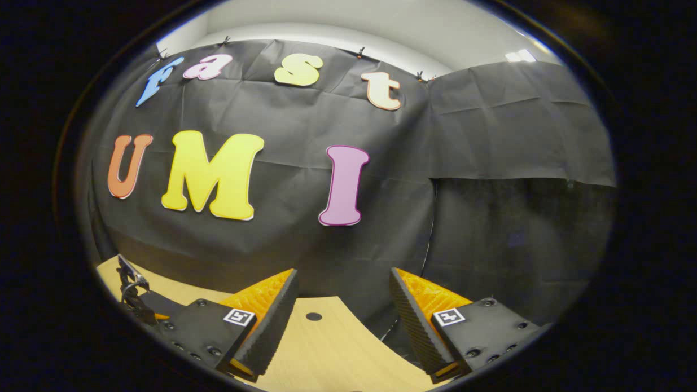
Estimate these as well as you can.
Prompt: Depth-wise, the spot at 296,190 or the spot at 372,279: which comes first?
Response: Of the spot at 296,190 and the spot at 372,279, the lower depth value goes to the spot at 296,190.

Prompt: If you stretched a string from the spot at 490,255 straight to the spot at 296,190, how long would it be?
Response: Straight-line distance, the spot at 490,255 to the spot at 296,190: 0.829 metres.

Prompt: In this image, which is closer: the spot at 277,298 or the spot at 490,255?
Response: For the spot at 277,298 versus the spot at 490,255, closer to the camera is the spot at 277,298.

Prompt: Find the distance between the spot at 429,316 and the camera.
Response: Looking through the camera, the spot at 429,316 is about 0.067 metres away.

